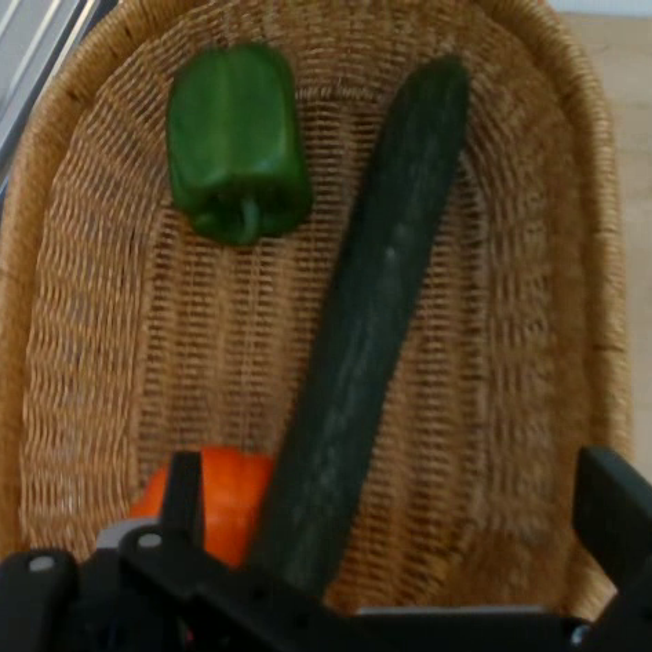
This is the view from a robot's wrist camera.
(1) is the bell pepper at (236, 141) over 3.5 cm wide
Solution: yes
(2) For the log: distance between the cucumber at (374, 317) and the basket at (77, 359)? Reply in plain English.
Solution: About 15.4 cm apart.
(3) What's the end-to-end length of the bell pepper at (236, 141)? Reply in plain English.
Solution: Around 9.3 cm long.
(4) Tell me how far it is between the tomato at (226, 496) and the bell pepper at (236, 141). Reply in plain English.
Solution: It comes to 15.6 cm.
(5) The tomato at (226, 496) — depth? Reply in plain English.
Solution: Its depth is about 34.1 cm.
